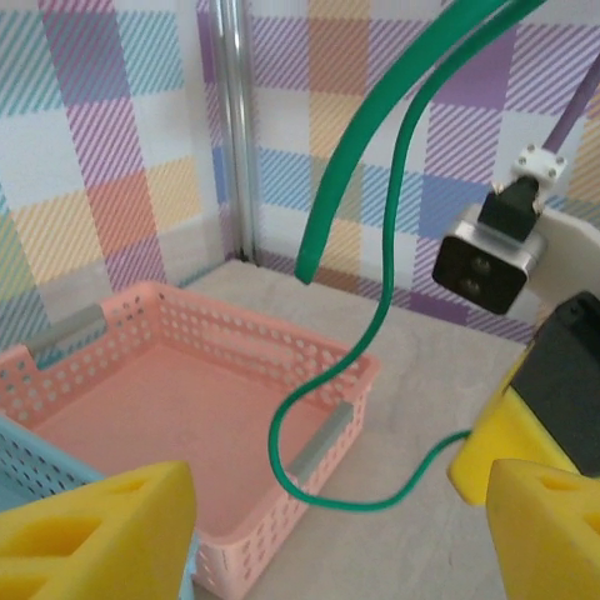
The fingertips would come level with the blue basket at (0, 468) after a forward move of 0.22 metres.
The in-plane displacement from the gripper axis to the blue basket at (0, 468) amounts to 0.26 metres left and 0.21 metres down.
